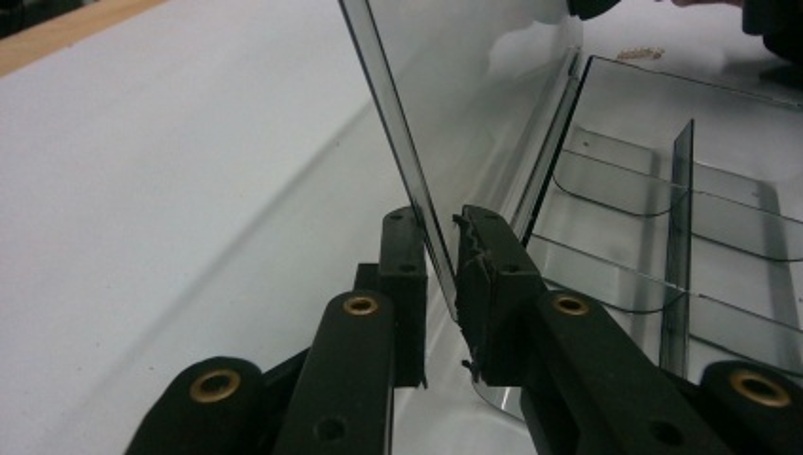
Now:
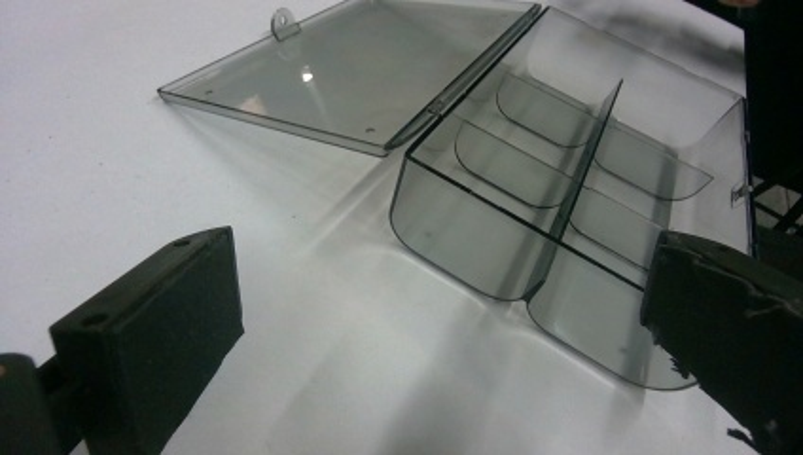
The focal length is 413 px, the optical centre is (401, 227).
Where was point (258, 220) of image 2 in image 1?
hidden
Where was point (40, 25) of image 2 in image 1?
[73, 204]
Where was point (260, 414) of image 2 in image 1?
out of view
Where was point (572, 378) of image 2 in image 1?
out of view
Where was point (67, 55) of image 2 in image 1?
[101, 234]
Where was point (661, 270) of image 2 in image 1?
on the gripper
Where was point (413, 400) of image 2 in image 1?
out of view
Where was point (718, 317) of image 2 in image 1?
on the gripper
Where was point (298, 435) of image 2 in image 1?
out of view
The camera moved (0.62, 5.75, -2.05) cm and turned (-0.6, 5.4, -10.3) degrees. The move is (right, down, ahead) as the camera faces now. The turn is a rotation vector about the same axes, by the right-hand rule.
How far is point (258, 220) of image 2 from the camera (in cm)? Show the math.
Match in image 1: hidden, so can't triangulate
Depth ≈ 16.2 cm
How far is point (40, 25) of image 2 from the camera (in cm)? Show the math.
Match in image 1: (73, 204)
Lens distortion: small
Without the rotation = (73, 204) rotated by (0.6, -5.4, 10.3) degrees = (15, 131)
Parallax in y = 131 − 25 = 106 px
Pixels from centre = 131 − 227 = -96 px
Depth = (focal length × move down − pixels from centre × move ahead) ÷ parallax = (413 × 5.75 − (-96) × (-2.05)) ÷ 106 = (2374.75 − 196.8) ÷ 106 = 2177.95 ÷ 106 = 20.5 cm
